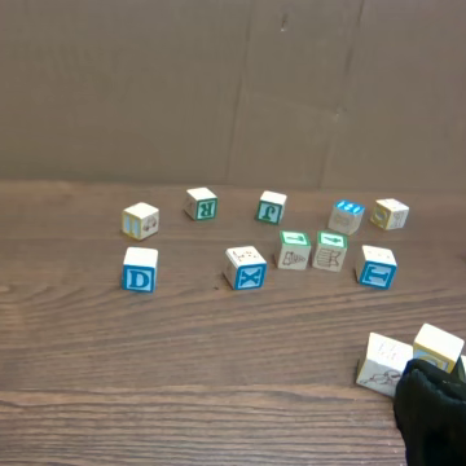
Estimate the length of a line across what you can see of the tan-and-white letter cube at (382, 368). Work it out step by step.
Real size ≈ 3.9 cm
Edges: (375, 389), (392, 339)
Apparent size = √((392 - 375)² + (389 - 339)²) = 53 px
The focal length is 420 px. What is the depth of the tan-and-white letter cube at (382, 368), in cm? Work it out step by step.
Depth = focal length × real size / apparent size = 420 × 3.9 / 53 = 30.9 cm
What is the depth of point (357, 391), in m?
0.31
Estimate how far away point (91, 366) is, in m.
0.31
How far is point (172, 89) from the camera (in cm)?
57.1
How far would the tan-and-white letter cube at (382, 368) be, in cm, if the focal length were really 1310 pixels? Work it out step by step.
Depth = focal length × real size / apparent size = 1310 × 3.9 / 53 = 96.4 cm
